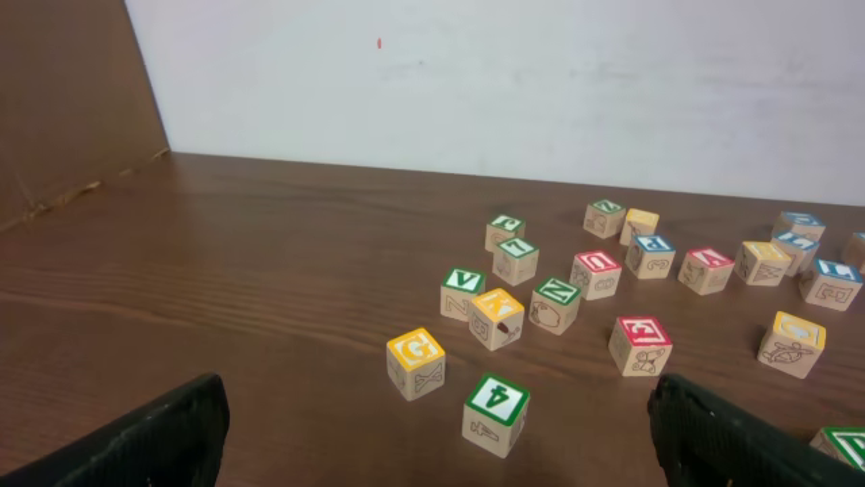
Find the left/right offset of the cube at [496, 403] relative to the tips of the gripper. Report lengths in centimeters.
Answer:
right 3.6 centimetres
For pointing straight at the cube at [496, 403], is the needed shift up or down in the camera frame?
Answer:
down
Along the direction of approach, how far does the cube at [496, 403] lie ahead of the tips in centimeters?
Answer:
11.9 centimetres
